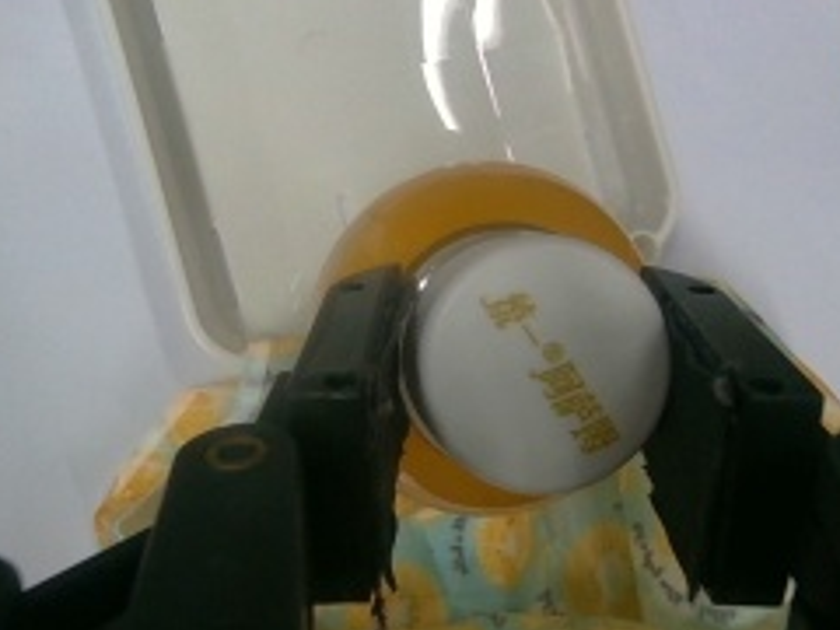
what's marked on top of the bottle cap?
gold chinese characters
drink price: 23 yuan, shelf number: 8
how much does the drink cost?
23 yuan
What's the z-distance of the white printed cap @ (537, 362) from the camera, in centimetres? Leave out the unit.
9.3
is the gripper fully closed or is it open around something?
open around the bottle cap
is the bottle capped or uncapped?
capped
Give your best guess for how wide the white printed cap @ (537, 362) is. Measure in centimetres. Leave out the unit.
3.2
